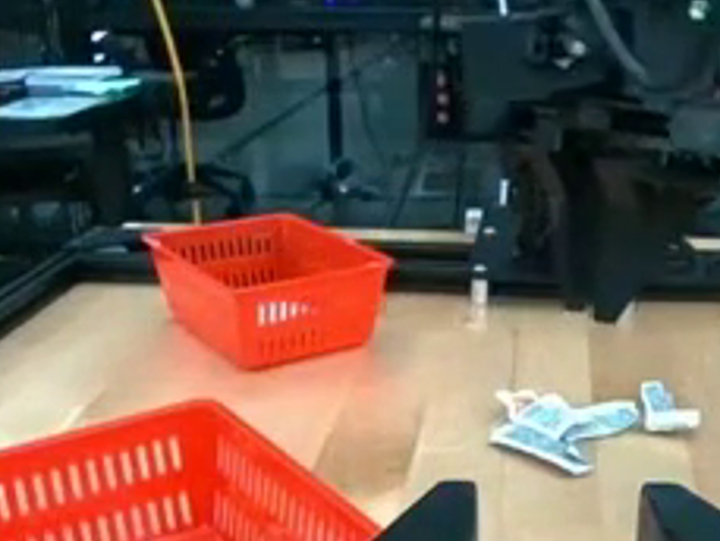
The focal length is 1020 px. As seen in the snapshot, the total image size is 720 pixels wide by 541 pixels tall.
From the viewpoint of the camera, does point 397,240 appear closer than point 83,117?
Yes

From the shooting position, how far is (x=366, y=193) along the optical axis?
3518 mm

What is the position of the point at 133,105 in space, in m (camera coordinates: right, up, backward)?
(-0.464, 0.340, -2.223)

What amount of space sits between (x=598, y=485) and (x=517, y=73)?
0.645 feet

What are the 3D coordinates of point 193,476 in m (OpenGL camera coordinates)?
(-0.071, -0.089, -0.443)

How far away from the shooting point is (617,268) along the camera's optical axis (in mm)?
458

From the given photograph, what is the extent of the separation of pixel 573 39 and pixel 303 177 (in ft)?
10.275

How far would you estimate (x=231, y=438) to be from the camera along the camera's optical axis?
42.9cm

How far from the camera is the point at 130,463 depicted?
1.418 feet

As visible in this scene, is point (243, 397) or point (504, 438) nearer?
point (504, 438)

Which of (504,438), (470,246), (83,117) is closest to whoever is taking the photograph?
(504,438)

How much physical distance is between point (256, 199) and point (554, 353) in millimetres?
2845

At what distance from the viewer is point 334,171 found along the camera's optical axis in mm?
3532

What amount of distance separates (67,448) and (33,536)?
0.121 ft

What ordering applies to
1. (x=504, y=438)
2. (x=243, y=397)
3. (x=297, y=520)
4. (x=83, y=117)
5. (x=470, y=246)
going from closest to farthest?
(x=297, y=520)
(x=504, y=438)
(x=243, y=397)
(x=470, y=246)
(x=83, y=117)

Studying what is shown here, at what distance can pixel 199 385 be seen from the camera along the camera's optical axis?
1.997ft

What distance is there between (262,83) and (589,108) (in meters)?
3.162

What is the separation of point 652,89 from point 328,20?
3007 mm

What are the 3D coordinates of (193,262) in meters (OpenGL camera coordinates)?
(-0.113, 0.004, -0.727)

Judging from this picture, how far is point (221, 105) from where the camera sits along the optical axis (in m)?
3.541

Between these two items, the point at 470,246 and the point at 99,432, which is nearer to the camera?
the point at 99,432

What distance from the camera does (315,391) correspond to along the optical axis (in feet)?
1.943

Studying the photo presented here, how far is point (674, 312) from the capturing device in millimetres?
708
